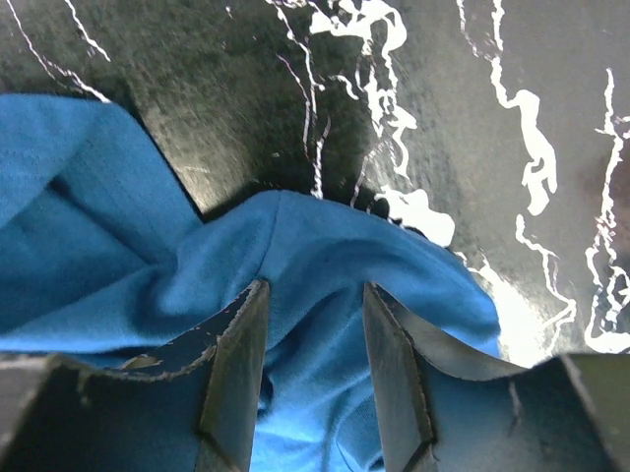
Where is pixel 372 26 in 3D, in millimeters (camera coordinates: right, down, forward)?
(18, -70, 125)

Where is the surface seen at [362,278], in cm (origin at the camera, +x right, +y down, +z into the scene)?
(1.7, 1.5, 14.7)

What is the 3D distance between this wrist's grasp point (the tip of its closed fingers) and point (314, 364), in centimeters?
2.9

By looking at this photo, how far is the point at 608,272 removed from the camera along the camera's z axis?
7.27 inches

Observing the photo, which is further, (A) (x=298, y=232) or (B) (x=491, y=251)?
(B) (x=491, y=251)

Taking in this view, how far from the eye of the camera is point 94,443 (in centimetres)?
4.1

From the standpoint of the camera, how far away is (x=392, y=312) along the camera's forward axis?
0.353 ft

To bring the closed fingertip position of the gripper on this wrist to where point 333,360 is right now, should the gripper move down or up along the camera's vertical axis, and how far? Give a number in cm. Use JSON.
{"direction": "down", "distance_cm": 2.8}

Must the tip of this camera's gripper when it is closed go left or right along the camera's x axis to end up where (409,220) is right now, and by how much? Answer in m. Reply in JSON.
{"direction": "right", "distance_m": 0.039}

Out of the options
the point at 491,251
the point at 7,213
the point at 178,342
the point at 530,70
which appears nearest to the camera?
the point at 178,342

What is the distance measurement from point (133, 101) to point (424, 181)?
109mm

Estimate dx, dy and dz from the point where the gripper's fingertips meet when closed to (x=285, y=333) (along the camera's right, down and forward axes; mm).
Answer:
(-11, 16, -2)

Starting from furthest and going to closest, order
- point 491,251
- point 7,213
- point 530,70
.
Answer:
point 491,251
point 530,70
point 7,213

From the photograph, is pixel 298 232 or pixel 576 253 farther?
pixel 576 253

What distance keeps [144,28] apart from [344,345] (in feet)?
0.426

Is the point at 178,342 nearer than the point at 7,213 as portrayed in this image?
Yes

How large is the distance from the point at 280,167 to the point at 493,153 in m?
0.083

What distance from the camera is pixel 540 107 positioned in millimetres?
144

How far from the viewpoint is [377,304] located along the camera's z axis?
4.64 inches

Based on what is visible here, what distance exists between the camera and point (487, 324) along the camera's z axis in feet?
0.550

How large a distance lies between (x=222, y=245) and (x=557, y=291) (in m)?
0.160

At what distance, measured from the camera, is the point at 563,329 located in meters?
0.199

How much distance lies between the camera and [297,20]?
122mm

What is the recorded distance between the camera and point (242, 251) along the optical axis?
0.135 meters

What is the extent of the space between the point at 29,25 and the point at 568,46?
17.6 centimetres

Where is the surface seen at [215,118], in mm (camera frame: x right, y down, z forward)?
(-36, -42, 132)
